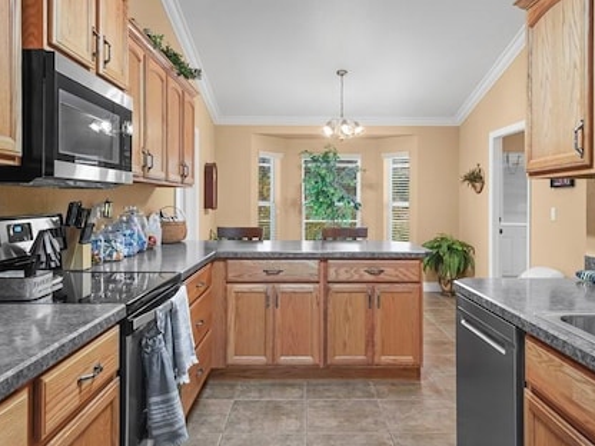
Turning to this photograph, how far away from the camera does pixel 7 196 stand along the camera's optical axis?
1.94 metres

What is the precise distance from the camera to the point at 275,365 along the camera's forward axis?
10.8 ft

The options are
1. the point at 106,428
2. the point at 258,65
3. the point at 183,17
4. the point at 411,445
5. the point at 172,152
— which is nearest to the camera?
the point at 106,428

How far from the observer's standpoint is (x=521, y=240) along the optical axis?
5.87 metres

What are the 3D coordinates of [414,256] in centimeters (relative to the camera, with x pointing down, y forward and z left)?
(22, 322, -79)

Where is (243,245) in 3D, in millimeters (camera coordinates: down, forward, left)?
(163, 3732, 414)

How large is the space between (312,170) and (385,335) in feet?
14.0

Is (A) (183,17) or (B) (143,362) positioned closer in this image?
(B) (143,362)

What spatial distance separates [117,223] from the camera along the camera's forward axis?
295cm

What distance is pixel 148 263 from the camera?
104 inches

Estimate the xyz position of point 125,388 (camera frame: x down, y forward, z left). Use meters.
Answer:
(0.53, 1.61, 0.56)

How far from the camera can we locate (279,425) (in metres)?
2.72

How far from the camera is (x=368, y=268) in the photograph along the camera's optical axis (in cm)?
325

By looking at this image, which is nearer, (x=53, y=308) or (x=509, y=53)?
(x=53, y=308)

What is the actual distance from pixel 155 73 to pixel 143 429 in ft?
6.67

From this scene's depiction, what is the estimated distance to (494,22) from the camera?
425cm

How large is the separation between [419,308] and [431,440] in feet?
3.04

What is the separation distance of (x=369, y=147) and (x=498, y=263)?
2.70 meters

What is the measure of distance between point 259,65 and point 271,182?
7.55ft

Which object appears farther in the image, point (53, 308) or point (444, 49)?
point (444, 49)

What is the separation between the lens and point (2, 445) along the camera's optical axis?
0.97 m

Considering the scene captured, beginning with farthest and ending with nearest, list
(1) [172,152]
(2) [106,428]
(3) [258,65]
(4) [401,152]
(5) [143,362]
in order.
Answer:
(4) [401,152]
(3) [258,65]
(1) [172,152]
(5) [143,362]
(2) [106,428]

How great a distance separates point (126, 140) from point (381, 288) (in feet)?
6.27
